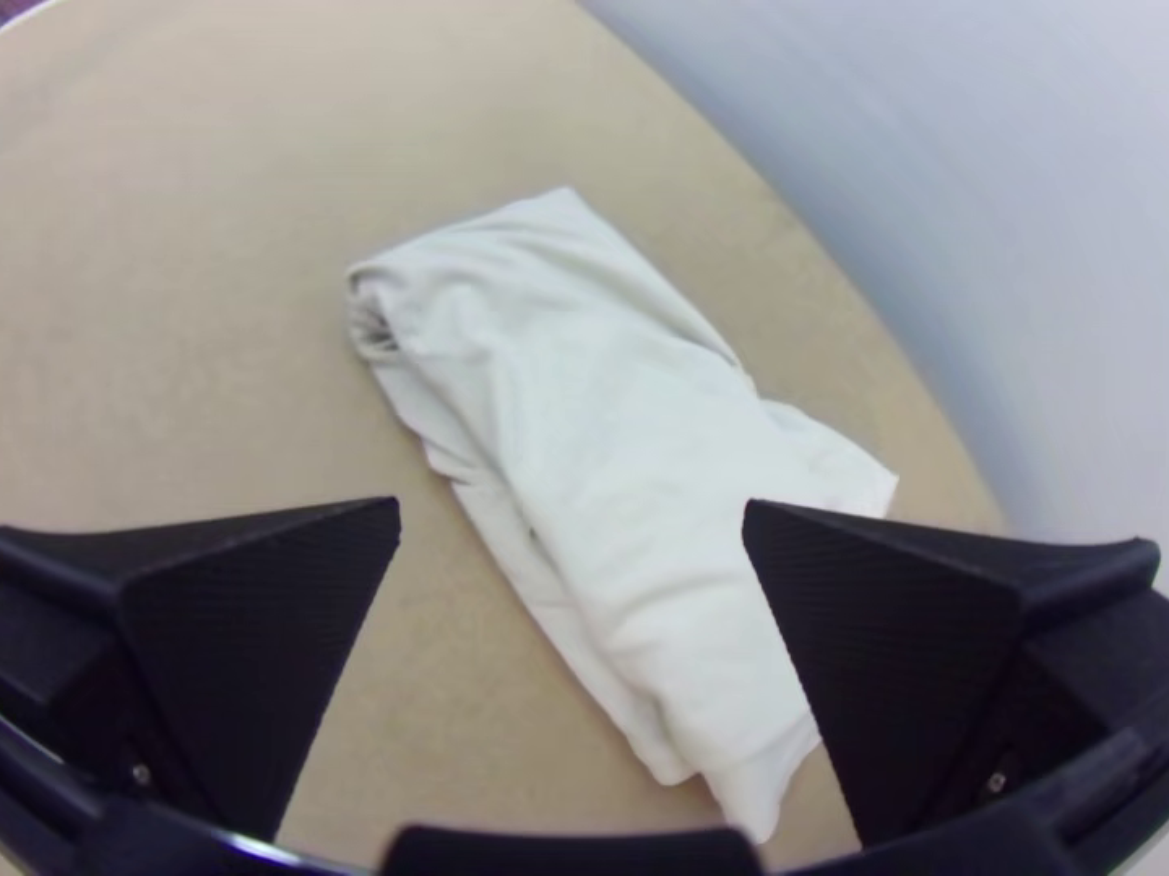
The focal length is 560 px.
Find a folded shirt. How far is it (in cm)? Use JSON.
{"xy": [590, 440], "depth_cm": 22.0}
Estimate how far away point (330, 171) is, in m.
0.28
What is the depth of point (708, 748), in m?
0.18
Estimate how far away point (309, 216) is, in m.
0.27
